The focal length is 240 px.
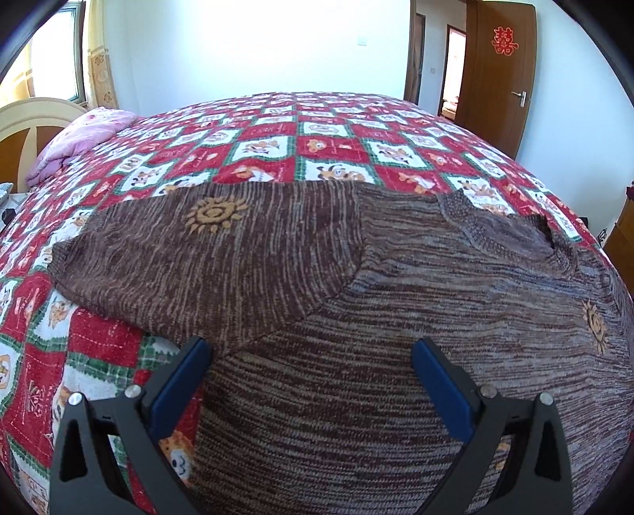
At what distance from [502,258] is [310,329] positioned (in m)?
0.16

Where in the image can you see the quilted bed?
(277, 131)

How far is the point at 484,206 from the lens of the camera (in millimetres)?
220

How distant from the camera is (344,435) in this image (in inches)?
3.22

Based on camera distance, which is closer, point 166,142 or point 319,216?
point 319,216

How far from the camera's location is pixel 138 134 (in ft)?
1.84

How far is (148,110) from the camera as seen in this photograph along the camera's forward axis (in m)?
1.46

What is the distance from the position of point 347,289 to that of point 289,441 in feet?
0.28

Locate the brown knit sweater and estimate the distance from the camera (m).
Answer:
(356, 317), 0.121 m

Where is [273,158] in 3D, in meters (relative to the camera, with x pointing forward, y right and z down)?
(0.270, -0.045, -0.136)

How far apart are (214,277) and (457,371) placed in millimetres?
136

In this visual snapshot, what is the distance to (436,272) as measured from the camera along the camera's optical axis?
0.14 m

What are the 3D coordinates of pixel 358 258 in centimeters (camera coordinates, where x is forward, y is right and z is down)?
(14.8, 3.0, -0.7)

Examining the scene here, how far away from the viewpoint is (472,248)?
0.520 feet

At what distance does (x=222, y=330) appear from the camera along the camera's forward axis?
11.4 centimetres

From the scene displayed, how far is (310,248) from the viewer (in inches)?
6.10

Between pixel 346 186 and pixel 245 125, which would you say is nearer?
pixel 346 186

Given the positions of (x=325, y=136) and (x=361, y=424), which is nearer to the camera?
(x=361, y=424)

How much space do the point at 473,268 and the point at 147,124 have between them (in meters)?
1.16
